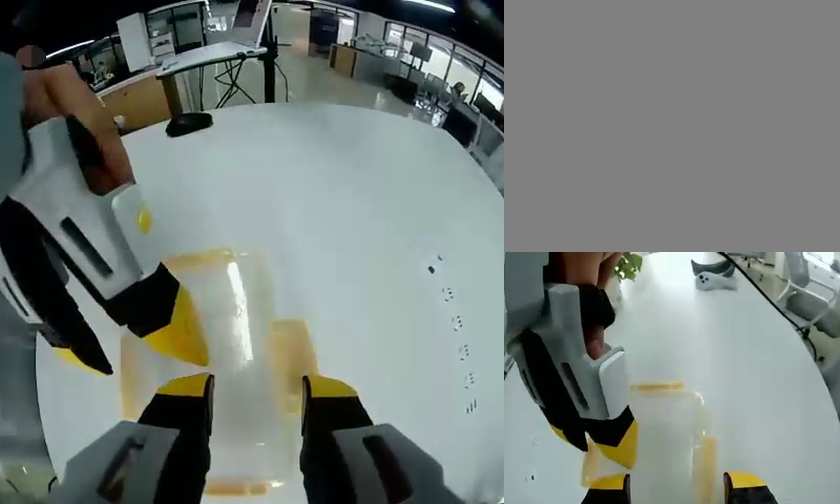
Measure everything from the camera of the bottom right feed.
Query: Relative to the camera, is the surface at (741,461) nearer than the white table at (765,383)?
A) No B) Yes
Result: B
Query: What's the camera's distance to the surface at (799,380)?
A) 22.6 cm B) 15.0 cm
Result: A
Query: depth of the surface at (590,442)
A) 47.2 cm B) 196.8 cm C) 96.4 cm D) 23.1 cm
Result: D
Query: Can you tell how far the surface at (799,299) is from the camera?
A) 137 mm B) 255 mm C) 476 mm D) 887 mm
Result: D
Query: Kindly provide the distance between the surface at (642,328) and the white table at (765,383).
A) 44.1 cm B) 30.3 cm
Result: B
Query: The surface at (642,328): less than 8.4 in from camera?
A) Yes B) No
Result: B
